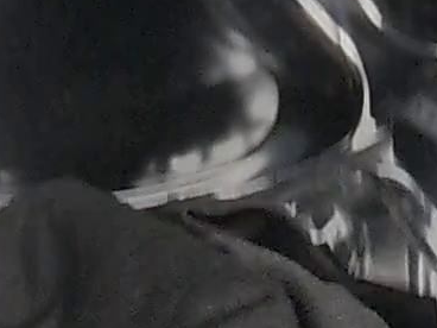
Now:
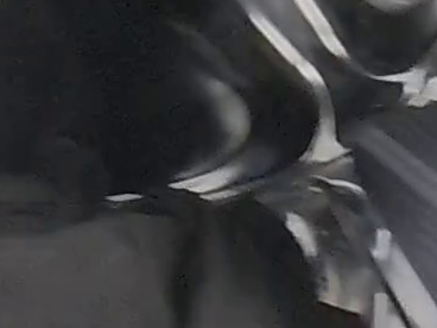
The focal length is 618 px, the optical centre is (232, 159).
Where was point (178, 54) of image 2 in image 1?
[199, 27]
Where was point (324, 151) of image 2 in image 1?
[366, 135]
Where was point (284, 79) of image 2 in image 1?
[320, 52]
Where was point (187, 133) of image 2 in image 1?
[209, 118]
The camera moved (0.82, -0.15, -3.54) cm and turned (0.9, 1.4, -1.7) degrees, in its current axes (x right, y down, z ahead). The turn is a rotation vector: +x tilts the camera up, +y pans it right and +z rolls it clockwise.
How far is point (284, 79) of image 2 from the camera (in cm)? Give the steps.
Same point in image 1: (320, 52)
Lens distortion: small
Corrected for the turn = (320, 52) rotated by (-0.9, -1.4, 1.7) degrees = (307, 65)
Parallax in x = 307 - 284 = 23 px
Pixels from centre = 307 - 232 = 75 px
Depth = (focal length * move right - pixels from centre * move ahead) / parallax = (618 * 0.82 - 75 * (-3.54)) / 23 = (506.76 - (-265.5)) / 23 = 772.26 / 23 = 33.6 cm
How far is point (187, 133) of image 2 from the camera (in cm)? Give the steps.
Same point in image 1: (209, 118)
Lens distortion: small
Corrected for the turn = (209, 118) rotated by (-0.9, -1.4, 1.7) degrees = (195, 127)
Parallax in x = 195 - 187 = 8 px, too small to triangulate
Estimated depth ≈ 35.7 cm
